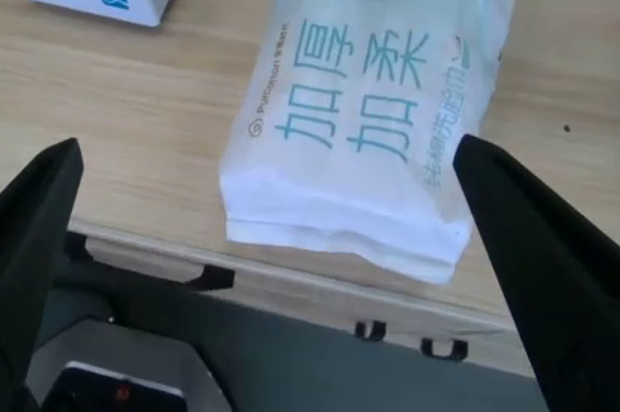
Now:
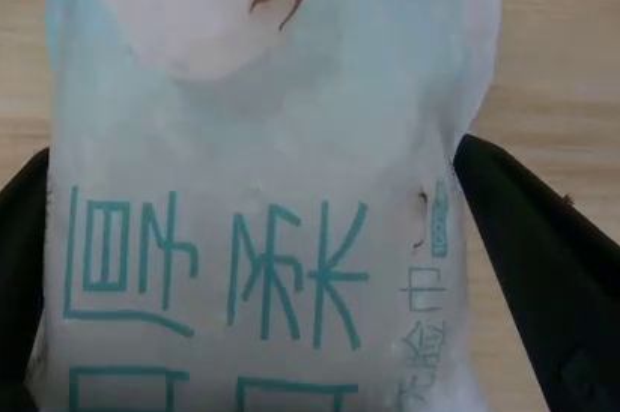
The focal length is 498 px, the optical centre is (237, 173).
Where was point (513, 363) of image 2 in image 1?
hidden
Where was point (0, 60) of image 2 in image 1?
[238, 12]
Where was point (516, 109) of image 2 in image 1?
[536, 73]
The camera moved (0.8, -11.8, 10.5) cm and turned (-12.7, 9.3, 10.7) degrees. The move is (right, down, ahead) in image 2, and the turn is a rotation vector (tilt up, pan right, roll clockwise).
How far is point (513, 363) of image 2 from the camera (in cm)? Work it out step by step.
In image 1: hidden, so can't triangulate
Depth: about 16.1 cm
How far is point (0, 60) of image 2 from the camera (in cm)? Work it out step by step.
In image 1: (238, 12)
Lens distortion: small
Without the rotation = (238, 12) rotated by (12.7, -9.3, -10.7) degrees = (107, -115)
Disparity in y = -115 - 60 = -175 px
Pixels from centre = -115 - 173 = -288 px
Depth = (focal length * move down - pixels from centre * move ahead) / disparity = (498 * (-11.8) - (-288) * 10.5) / (-175) = (-5876.4 - (-3024)) / (-175) = -2852.4 / (-175) = 16.3 cm
